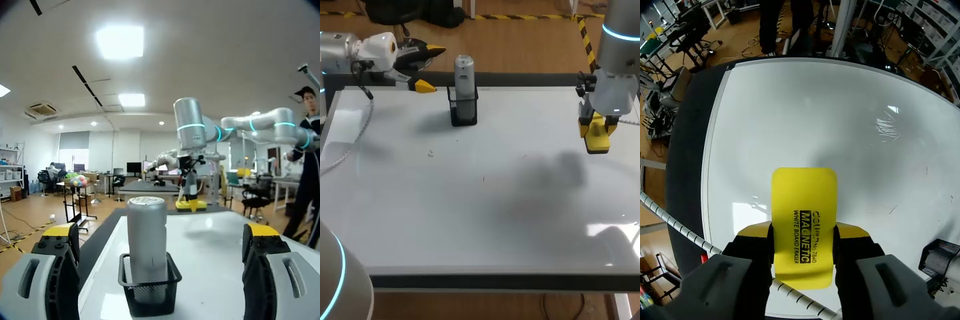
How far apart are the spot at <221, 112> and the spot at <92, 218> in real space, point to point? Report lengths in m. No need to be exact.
Approx. 4.2 m.
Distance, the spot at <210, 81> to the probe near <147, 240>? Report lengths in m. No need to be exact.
Approx. 2.8 m.
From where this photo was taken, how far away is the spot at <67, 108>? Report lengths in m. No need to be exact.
Approx. 3.2 m.
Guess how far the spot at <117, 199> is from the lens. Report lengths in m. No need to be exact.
Approx. 4.2 m.
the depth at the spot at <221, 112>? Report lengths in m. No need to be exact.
Approx. 3.7 m.
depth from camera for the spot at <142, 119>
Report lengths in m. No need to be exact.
Approx. 4.3 m.
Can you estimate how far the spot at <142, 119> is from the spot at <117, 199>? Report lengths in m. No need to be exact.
Approx. 2.6 m.
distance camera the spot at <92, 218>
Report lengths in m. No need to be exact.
Approx. 2.4 m.
